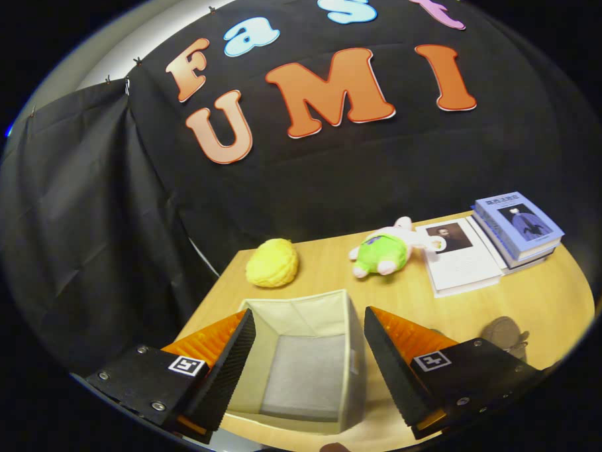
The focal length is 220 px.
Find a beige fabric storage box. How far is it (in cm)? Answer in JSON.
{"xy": [335, 313], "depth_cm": 32.8}
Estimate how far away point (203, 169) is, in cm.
86.8
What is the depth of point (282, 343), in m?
0.402
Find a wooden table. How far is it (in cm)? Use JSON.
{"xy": [473, 305], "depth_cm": 31.8}
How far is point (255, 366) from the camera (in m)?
0.319
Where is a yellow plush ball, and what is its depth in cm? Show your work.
Location: (273, 262)
Edges: (247, 263), (299, 263)
Size in the image = 299 - 247 = 52 px
Real size ≈ 15.1 cm
Distance from the camera = focal length * real size / size in the image = 220 * 15.1 / 52 = 63.9 cm
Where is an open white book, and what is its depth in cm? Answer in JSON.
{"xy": [461, 256], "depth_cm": 42.2}
